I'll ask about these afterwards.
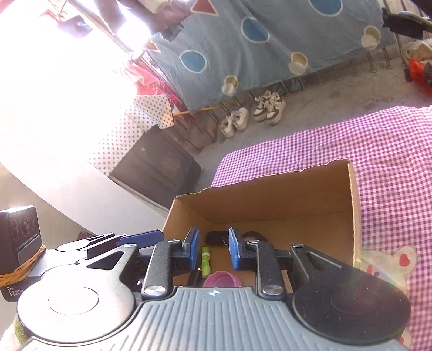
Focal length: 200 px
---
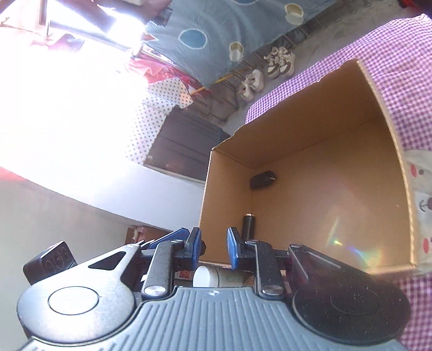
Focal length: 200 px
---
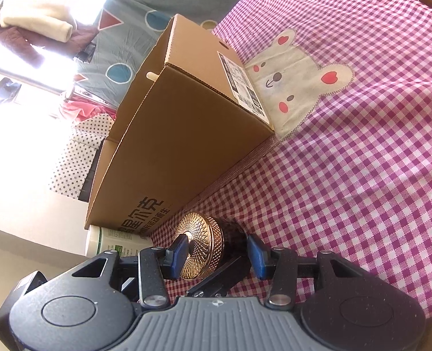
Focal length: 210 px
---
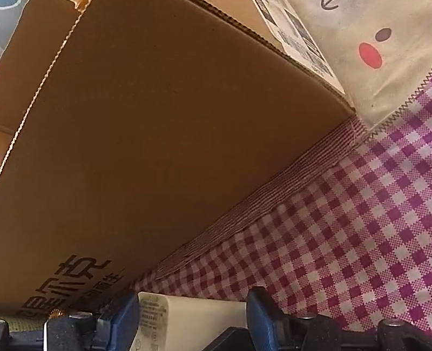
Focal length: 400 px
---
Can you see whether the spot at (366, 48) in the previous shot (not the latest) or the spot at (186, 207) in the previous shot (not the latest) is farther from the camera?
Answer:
the spot at (186, 207) in the previous shot (not the latest)
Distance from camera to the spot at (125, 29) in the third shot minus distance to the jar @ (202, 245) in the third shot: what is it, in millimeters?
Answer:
1007 mm
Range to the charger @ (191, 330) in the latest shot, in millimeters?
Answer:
130 mm
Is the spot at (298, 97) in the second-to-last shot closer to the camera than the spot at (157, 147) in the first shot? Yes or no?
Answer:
yes
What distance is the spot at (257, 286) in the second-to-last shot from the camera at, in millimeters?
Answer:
137 mm
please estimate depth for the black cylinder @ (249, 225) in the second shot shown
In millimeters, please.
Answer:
366 mm
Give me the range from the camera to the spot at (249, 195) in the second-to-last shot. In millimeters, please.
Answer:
186 mm
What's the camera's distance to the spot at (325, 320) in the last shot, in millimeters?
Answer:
97 mm
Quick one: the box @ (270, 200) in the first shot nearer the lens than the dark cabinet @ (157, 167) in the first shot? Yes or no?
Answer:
yes
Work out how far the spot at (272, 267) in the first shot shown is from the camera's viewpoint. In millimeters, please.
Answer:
74 mm
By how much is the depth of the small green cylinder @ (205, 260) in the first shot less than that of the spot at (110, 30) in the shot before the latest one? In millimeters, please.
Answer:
754 mm
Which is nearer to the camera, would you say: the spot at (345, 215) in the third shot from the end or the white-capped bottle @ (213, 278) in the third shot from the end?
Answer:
the spot at (345, 215) in the third shot from the end
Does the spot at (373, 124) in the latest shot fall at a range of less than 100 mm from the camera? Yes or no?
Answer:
no
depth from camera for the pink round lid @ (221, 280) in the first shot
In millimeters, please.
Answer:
312 mm
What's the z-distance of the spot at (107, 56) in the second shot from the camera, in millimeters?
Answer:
1544 mm
